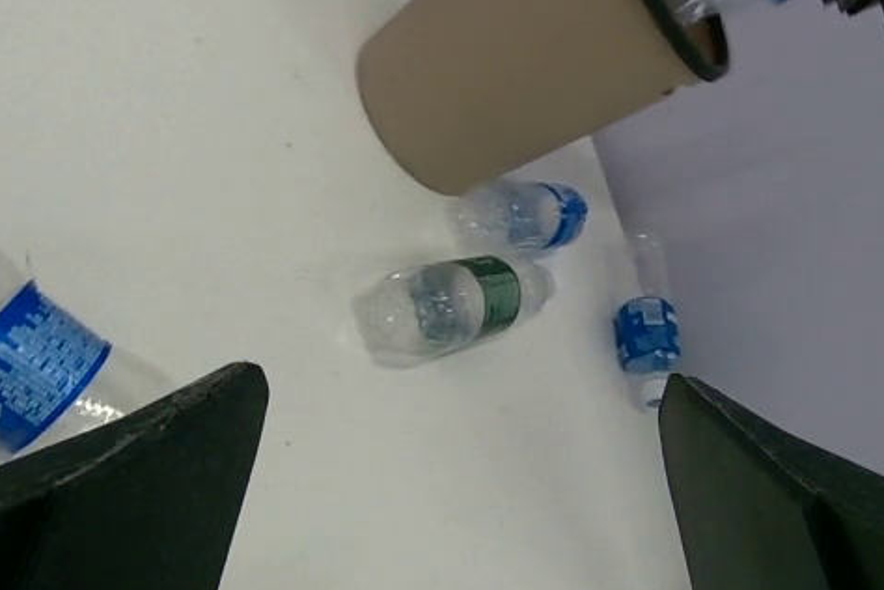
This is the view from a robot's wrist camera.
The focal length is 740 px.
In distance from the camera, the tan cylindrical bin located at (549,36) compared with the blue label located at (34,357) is farther.
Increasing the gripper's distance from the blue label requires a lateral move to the right.
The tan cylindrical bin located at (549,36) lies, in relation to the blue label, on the right side of it in the image.
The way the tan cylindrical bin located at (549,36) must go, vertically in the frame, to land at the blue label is down.
